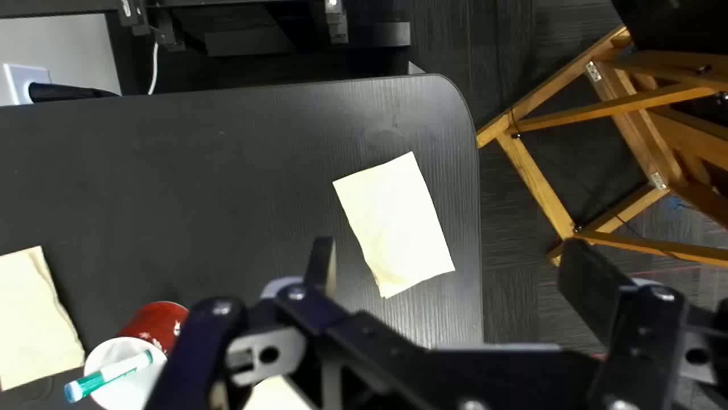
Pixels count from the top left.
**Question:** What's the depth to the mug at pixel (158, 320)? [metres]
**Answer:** 0.50

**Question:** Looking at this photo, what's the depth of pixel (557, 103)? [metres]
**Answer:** 1.35

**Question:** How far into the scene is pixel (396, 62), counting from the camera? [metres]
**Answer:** 1.28

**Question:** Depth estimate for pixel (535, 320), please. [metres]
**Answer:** 1.53

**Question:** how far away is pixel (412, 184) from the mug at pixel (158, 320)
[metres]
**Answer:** 0.35

